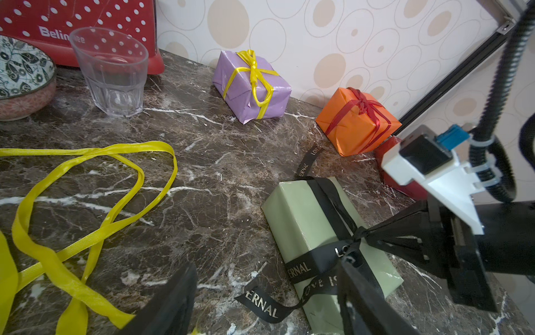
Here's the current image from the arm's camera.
gripper too close to the black ribbon at (x=326, y=203). which way should it move sideways, left or right?
left

Which horizontal direction, as seen in the wrist camera image, should the olive green box at (x=301, y=220) be moved so it's aligned with the gripper?
left

